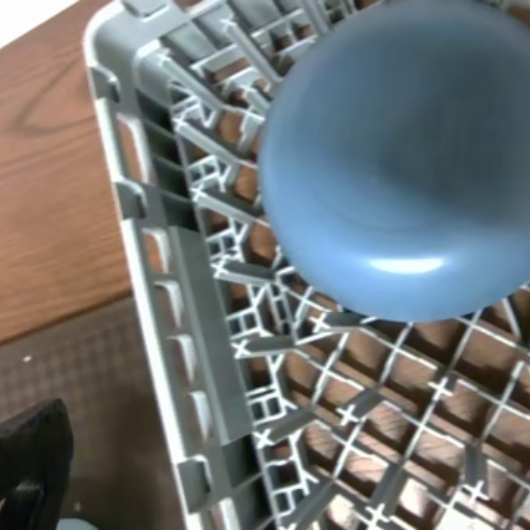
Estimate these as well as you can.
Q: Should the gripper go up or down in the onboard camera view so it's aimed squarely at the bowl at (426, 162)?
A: Looks like up.
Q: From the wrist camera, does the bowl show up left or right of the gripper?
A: From what I can see, right.
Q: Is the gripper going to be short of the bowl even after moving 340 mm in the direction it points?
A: No.
